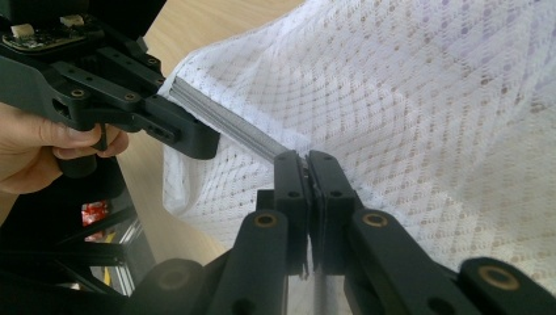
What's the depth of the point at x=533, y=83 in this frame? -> The depth is 10.9 cm.
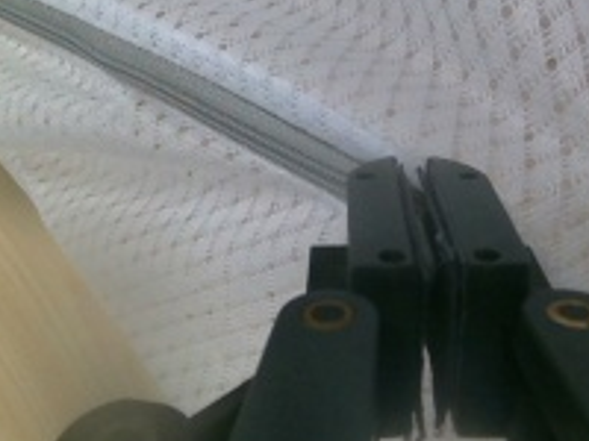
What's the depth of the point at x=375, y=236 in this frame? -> The depth is 8.2 cm.
